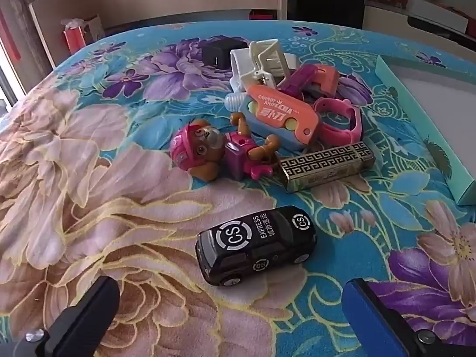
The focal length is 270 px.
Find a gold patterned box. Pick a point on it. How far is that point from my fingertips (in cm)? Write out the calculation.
Where the fingertips would meet: pixel (228, 269), depth ≈ 13.1 cm
Gold patterned box: pixel (326, 166), depth ≈ 18.1 cm
Ahead = object depth − fingertip depth = 18.1 − 13.1 = 5.0 cm
Right of the fingertips ≈ 7.0 cm
Down from the fingertips ≈ -5.9 cm
Total distance = √(ahead² + right² + down²) = √(5.0² + 7.0² + (-5.9)²) = 10.4 cm
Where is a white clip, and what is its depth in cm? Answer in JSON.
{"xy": [267, 61], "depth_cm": 23.3}
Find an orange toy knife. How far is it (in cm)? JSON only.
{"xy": [283, 114], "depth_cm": 20.4}
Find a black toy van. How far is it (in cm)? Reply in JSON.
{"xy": [255, 245], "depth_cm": 13.7}
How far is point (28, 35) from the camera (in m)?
0.92
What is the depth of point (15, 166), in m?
0.23
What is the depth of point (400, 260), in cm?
14.5
